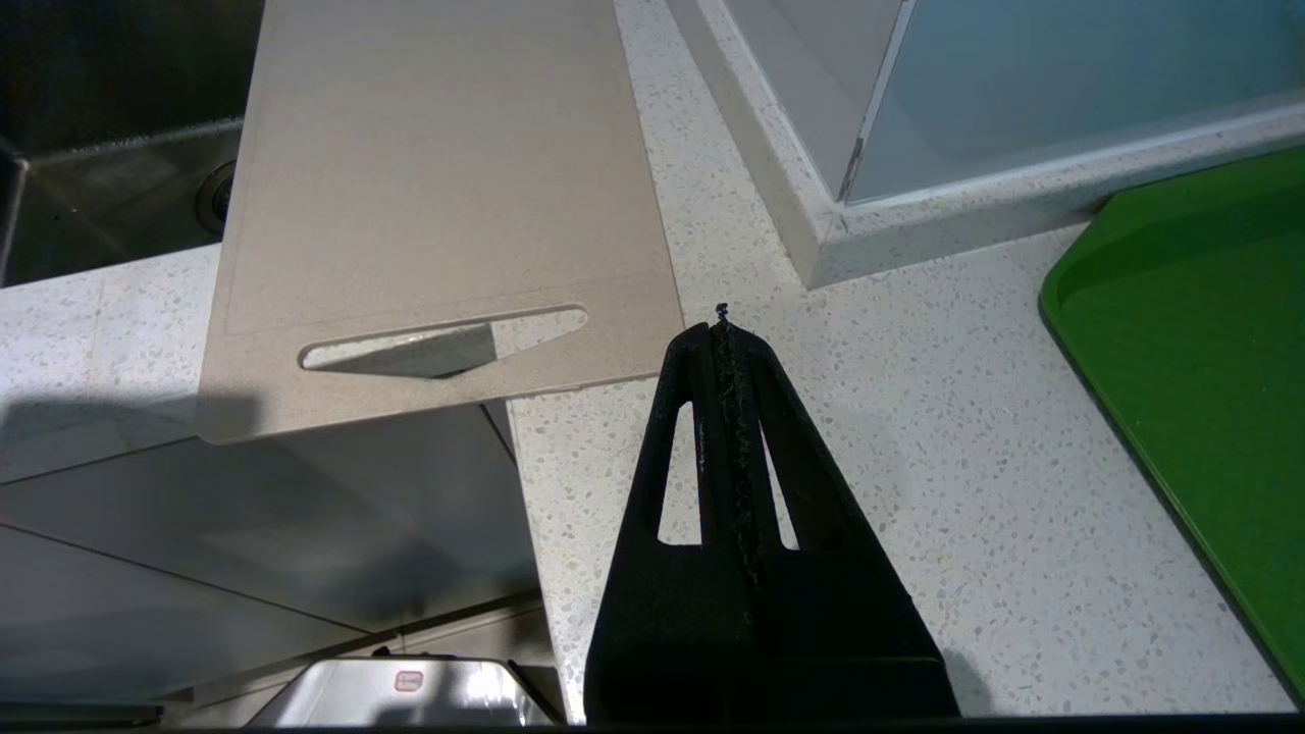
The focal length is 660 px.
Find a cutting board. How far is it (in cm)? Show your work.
Position in the image: (446, 197)
Edge pixels: (227, 225), (646, 159)
Span in pixels = √((646 − 227)² + (225 − 159)²) = 424 px
Actual span ≈ 26.7 cm
Depth = focal length × actual span / span in pixels = 660 × 26.7 / 424 = 41.6 cm
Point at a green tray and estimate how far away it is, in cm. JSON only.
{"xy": [1176, 283], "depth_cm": 35.5}
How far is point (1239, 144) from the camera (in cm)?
34.9
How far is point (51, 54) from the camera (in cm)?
63.8
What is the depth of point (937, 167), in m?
0.326
